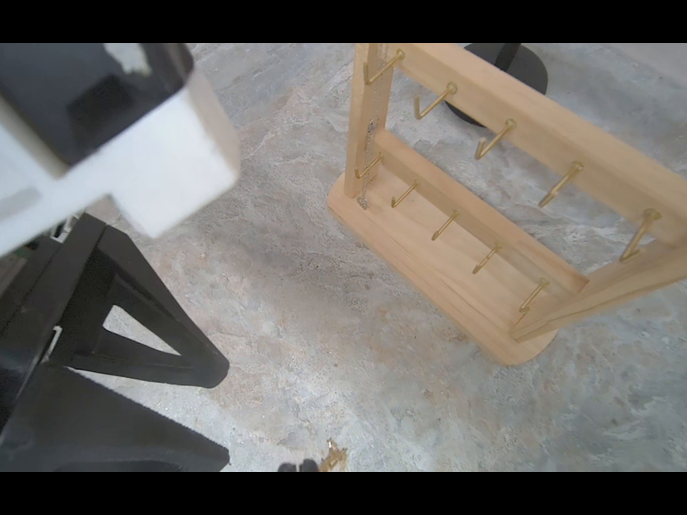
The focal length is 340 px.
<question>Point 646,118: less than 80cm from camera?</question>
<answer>Yes.</answer>
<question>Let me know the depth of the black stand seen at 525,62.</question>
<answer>46.1cm.</answer>
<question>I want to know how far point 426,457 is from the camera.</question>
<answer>30.4cm.</answer>
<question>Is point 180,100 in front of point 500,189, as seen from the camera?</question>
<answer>Yes.</answer>
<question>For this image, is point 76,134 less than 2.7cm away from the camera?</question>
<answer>No.</answer>
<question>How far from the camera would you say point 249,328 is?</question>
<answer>34.2cm.</answer>
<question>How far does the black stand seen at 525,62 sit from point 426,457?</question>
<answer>43.7cm.</answer>
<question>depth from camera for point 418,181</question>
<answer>30.9cm.</answer>
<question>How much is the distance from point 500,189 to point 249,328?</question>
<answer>31.2cm.</answer>
